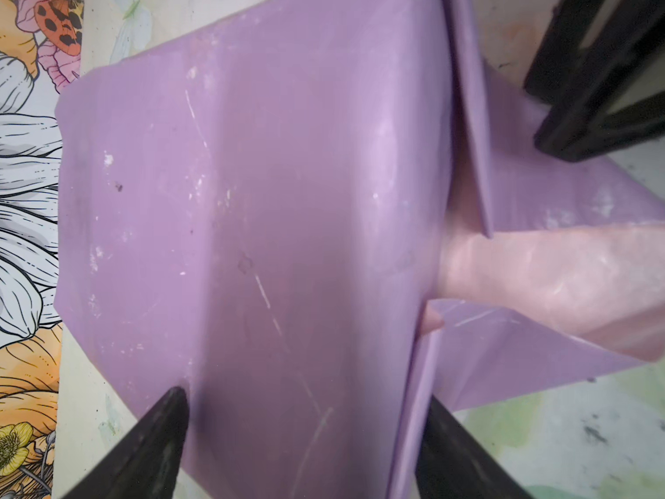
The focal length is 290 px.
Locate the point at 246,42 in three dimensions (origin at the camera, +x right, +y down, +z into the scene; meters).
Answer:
(-0.025, -0.057, 0.082)

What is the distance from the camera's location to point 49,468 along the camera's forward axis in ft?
1.184

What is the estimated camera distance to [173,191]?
10.2 centimetres

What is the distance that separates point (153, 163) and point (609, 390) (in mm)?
177

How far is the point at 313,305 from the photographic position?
7.3 centimetres

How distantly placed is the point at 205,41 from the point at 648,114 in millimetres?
126

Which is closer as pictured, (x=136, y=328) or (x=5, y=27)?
(x=136, y=328)

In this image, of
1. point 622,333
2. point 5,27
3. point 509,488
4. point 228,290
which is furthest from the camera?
point 5,27

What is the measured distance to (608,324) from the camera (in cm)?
11.1

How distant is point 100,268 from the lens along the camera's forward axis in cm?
12.8

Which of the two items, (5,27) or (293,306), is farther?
(5,27)

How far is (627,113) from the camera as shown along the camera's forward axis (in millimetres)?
86

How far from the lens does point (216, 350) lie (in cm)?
9.0

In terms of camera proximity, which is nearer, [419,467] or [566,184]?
[419,467]

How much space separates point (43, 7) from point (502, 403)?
1.801ft

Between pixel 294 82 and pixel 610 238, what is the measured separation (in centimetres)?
11.4

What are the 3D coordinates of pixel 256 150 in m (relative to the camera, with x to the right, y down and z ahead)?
(-0.022, -0.026, 0.081)

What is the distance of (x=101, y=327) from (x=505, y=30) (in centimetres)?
21.0

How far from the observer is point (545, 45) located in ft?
0.325

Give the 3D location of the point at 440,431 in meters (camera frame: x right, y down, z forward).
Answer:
(0.026, 0.042, 0.080)

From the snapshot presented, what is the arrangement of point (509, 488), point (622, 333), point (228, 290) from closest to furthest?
point (509, 488), point (228, 290), point (622, 333)

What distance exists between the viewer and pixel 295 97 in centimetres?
7.4

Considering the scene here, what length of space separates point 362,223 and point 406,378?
0.116ft
